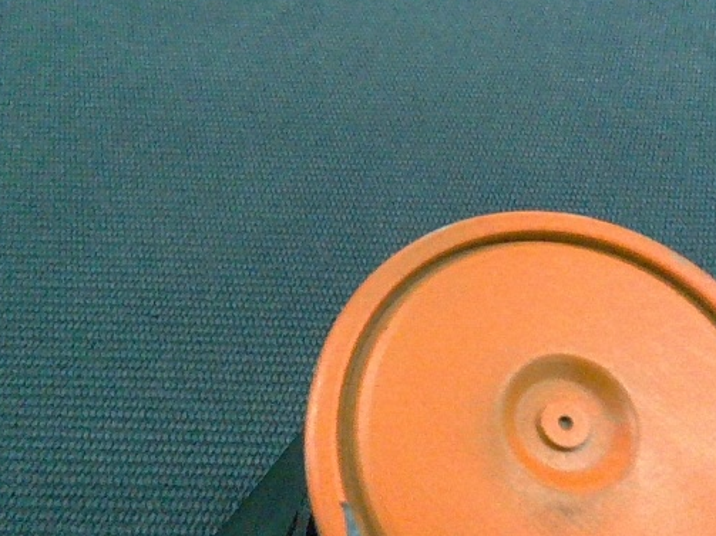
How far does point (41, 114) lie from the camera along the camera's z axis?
0.195m

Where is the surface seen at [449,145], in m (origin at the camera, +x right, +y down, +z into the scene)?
(0.029, -0.039, 0.182)

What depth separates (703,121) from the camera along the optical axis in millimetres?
189

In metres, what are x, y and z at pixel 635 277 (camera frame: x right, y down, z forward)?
(0.034, 0.001, 0.067)

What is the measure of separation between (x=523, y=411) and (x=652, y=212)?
0.423 ft

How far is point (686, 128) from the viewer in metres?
0.187

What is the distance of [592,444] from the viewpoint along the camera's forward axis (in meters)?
0.061

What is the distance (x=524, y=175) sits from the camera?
0.573ft

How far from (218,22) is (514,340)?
0.664 ft

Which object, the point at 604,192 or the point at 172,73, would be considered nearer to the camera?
the point at 604,192

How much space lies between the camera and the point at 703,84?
0.658ft

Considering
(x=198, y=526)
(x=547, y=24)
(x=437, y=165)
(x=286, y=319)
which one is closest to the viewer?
(x=198, y=526)

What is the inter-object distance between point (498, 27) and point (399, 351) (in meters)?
0.193

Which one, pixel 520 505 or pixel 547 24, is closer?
pixel 520 505

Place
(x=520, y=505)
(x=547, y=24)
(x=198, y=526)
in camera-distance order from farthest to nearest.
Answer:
1. (x=547, y=24)
2. (x=198, y=526)
3. (x=520, y=505)

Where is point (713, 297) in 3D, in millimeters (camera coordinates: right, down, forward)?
(42, 4, 65)

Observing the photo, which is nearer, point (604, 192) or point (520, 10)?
point (604, 192)

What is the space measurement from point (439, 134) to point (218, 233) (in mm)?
77

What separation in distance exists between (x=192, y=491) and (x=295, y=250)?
66 mm

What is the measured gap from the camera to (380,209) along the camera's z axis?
0.550 feet

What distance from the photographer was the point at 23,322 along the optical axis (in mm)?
150

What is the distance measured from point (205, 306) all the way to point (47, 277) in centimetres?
4.4

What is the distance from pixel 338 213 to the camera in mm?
167
